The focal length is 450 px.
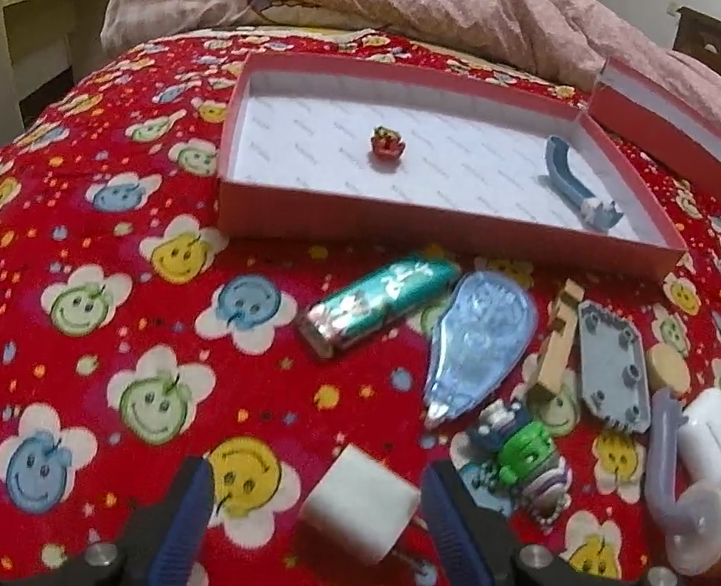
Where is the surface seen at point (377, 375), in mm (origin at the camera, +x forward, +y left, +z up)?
(176, -7, -32)

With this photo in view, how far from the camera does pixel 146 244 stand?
0.19 meters

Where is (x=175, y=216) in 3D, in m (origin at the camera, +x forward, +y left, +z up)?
(0.209, 0.091, 0.040)

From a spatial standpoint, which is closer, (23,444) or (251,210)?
(23,444)

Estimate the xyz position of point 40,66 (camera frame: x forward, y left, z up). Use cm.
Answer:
(138.5, 130.1, 102.8)

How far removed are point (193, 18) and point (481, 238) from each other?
27.90 inches

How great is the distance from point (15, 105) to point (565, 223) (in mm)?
1351

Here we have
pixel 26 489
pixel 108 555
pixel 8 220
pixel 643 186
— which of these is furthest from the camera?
pixel 643 186

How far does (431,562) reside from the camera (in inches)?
5.14

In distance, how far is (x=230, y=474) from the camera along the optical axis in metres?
0.14

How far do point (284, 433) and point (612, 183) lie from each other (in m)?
0.31

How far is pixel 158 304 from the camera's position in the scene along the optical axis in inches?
6.96

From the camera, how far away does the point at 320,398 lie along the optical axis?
0.17m

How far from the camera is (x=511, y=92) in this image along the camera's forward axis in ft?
1.10

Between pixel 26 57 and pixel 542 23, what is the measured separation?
1763 millimetres

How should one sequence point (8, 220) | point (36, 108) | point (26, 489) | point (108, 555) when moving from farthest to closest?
point (36, 108) → point (8, 220) → point (26, 489) → point (108, 555)

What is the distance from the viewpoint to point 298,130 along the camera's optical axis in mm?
278

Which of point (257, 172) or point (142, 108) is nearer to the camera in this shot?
point (257, 172)

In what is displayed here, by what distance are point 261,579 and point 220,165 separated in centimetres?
16.8

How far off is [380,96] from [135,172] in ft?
0.61

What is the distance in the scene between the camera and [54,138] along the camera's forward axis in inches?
9.79

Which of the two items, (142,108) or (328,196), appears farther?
(142,108)

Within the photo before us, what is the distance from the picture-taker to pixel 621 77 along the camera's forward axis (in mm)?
538
